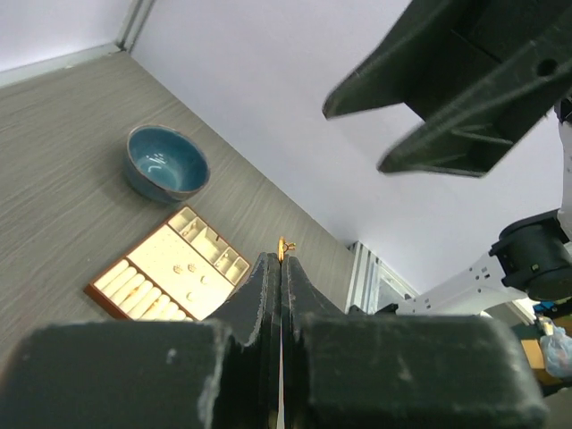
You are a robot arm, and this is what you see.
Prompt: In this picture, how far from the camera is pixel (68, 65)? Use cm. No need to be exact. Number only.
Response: 62

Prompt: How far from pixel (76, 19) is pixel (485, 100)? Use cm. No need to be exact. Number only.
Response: 70

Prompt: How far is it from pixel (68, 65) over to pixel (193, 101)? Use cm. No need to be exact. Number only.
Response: 26

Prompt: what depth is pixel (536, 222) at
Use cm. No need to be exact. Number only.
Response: 45

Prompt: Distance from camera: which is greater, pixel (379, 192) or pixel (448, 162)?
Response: pixel (379, 192)

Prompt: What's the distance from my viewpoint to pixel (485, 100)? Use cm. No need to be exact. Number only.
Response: 16

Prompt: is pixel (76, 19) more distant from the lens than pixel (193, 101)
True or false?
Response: false

